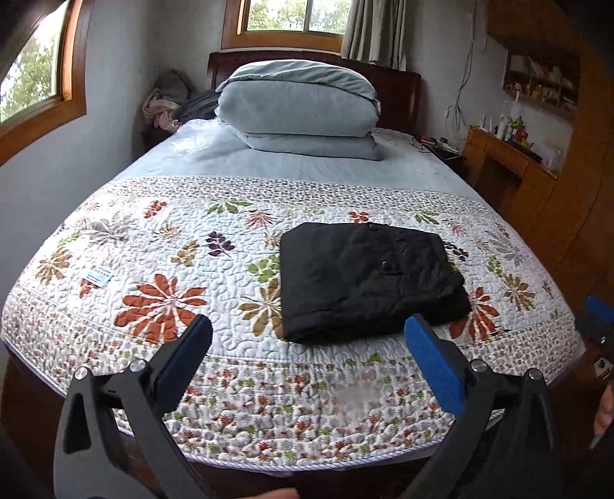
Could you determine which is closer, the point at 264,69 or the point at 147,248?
the point at 147,248

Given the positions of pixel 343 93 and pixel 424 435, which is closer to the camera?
pixel 424 435

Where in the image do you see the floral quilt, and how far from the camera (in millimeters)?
(161, 269), 448 millimeters

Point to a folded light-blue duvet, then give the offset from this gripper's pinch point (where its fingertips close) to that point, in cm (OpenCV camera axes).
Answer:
(299,111), offset (-4.6, -71.5, 85.5)

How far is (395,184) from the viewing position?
0.993 metres

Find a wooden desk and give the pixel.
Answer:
(510, 161)

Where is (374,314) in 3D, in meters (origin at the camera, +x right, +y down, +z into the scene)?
(0.100, 0.093, 0.344)

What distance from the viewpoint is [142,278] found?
16.40 inches

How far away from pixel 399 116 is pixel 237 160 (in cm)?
167.4

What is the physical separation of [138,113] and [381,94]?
2.201 m

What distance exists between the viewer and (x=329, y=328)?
0.340 metres

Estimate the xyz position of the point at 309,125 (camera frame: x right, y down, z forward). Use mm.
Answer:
(2, -624, 1030)

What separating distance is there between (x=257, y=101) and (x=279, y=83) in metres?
0.153

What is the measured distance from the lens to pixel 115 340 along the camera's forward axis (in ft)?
0.968

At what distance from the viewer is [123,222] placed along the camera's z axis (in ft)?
1.834

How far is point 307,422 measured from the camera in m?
0.277

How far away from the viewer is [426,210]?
0.819 metres

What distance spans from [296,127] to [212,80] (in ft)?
4.850

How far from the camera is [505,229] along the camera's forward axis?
0.774 metres

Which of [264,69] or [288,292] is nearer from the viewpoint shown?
[288,292]
